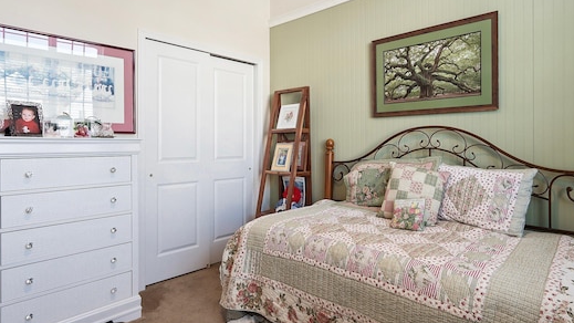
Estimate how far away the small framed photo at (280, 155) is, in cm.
323.8
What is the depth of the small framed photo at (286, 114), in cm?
327.3
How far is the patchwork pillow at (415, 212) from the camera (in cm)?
189.6
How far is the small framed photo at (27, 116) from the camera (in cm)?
193.8
